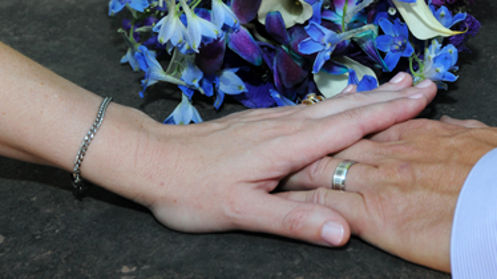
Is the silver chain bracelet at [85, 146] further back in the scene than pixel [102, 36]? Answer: No.
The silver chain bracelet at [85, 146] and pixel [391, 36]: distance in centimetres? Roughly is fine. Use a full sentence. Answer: The Euclidean distance from the silver chain bracelet at [85, 146] to pixel [391, 36] measures 18 cm.
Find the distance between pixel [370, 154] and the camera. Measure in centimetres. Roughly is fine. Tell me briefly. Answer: The z-distance from the camera to pixel [370, 154] is 56 cm.
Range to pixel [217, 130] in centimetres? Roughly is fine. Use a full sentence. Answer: The distance between the camera and pixel [217, 130] comes out to 57 cm.
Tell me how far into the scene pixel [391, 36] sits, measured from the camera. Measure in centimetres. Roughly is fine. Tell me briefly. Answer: Looking through the camera, pixel [391, 36] is about 59 cm away.
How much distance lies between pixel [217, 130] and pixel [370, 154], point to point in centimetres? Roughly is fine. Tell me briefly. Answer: distance from pixel [217, 130] to pixel [370, 154] is roughly 9 cm
